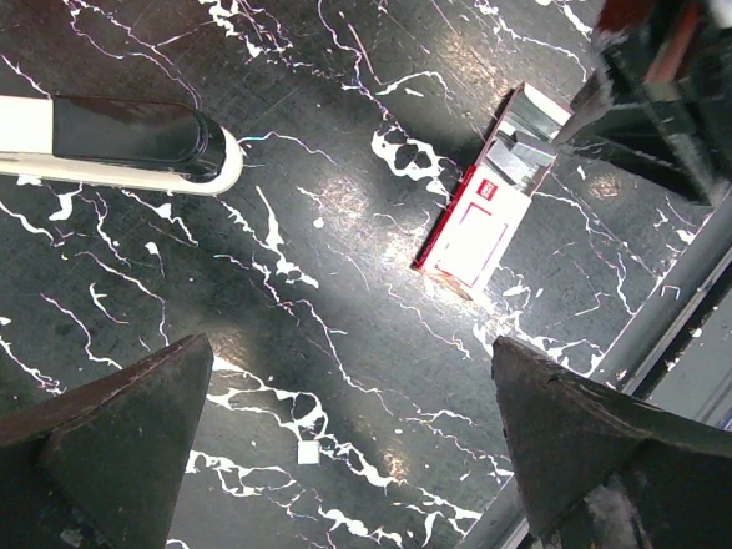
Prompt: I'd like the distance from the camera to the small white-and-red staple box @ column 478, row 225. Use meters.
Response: 0.278 m

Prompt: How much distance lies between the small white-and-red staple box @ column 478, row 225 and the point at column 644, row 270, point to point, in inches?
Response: 4.9 in

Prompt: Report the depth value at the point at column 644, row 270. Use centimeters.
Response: 31.5 cm

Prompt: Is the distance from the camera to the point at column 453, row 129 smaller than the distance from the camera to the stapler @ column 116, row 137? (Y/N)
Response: N

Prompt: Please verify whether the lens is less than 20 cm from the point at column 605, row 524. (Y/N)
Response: Y

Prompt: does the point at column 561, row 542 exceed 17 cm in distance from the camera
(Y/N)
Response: N

